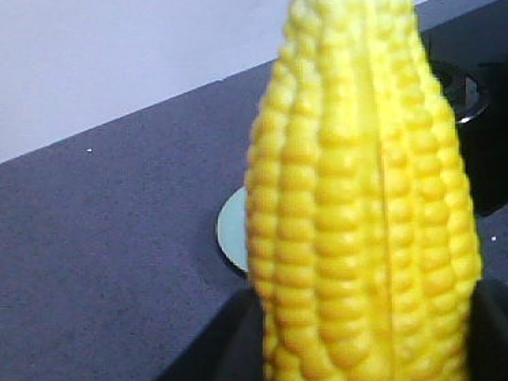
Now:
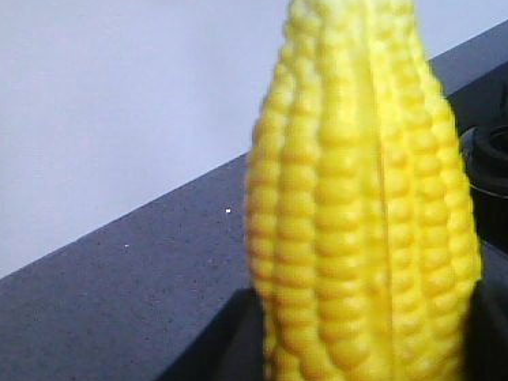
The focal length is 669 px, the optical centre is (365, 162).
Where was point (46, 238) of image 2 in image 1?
[27, 137]
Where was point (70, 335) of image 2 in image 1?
[34, 204]
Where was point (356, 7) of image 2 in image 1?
moved
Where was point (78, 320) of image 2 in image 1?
[43, 195]
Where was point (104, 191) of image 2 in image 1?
[76, 103]
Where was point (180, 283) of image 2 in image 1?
[127, 173]
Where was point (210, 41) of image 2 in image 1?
out of view
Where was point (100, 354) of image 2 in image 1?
[55, 217]
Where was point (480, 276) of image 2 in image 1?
on the gripper
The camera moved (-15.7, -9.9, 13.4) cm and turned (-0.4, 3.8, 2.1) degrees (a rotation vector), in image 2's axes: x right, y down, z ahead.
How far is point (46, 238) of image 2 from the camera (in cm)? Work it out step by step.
In image 1: (27, 137)
Lens distortion: small
With the camera's turn undone = (27, 137) rotated by (0.4, -3.8, -2.1) degrees = (-32, 145)
Shift in y = 145 − 238 = -93 px
Pixels from centre = 145 − 162 = -17 px
Depth = (focal length × move down − pixels from centre × move ahead) ÷ shift = (669 × (-9.9) − (-17) × 13.4) ÷ (-93) = (-6623.1 − (-227.8)) ÷ (-93) = -6395.3 ÷ (-93) = 68.8 cm
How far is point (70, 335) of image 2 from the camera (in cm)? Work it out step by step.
In image 1: (34, 204)
Lens distortion: small
With the camera's turn undone = (34, 204) rotated by (0.4, -3.8, -2.1) degrees = (-21, 214)
Shift in y = 214 − 335 = -121 px
Pixels from centre = 214 − 162 = 52 px
Depth = (focal length × move down − pixels from centre × move ahead) ÷ shift = (669 × (-9.9) − 52 × 13.4) ÷ (-121) = (-6623.1 − 696.8) ÷ (-121) = -7319.9 ÷ (-121) = 60.5 cm
